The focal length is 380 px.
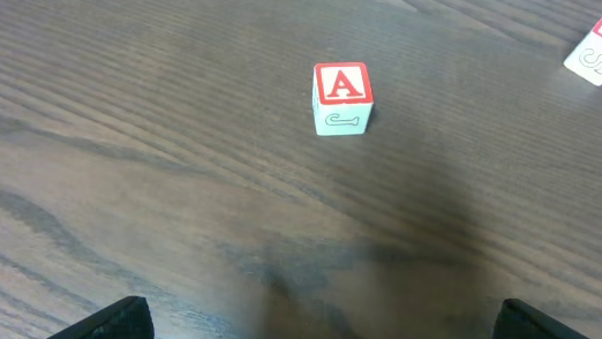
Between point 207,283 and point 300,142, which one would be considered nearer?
point 207,283

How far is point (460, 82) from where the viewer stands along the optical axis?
25.1 centimetres

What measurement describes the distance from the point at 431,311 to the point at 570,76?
201mm

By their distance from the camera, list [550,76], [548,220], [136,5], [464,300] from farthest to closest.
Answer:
[136,5], [550,76], [548,220], [464,300]

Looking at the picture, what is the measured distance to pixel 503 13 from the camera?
0.285m

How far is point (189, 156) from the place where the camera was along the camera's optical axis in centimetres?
21.9

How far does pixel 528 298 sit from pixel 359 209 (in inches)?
3.88

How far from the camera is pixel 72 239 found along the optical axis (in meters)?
0.195

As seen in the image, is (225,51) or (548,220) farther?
(225,51)

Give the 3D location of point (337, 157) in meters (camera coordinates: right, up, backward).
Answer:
(0.022, 0.007, -0.221)

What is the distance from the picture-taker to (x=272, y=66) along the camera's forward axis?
25.2cm

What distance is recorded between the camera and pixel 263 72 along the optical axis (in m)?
0.249

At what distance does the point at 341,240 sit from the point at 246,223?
52mm

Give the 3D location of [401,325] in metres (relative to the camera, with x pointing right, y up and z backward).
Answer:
(0.049, -0.076, -0.177)

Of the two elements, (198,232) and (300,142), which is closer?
(198,232)

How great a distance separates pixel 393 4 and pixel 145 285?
0.836ft

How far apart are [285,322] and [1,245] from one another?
0.485 feet

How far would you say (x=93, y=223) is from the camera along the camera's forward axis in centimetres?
19.9

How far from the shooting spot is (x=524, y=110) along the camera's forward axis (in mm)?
241

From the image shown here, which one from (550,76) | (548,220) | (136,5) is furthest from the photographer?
(136,5)

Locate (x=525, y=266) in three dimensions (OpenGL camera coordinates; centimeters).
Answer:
(12.0, -5.2, -19.1)

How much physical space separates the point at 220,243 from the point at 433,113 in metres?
0.152

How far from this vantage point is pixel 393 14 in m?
0.280
